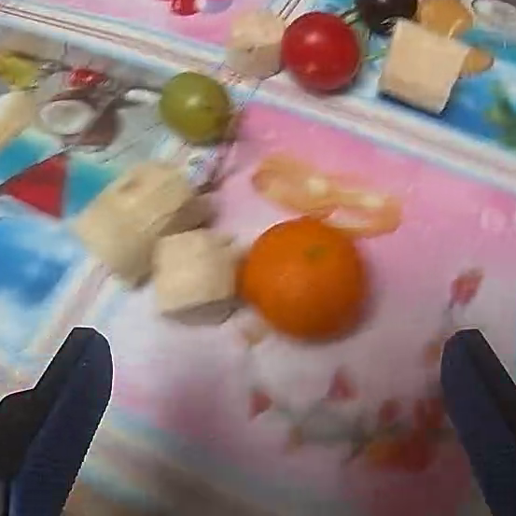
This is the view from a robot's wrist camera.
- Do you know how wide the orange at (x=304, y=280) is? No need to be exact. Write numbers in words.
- four centimetres
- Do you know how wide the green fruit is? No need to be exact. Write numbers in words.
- three centimetres
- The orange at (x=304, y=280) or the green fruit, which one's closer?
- the orange
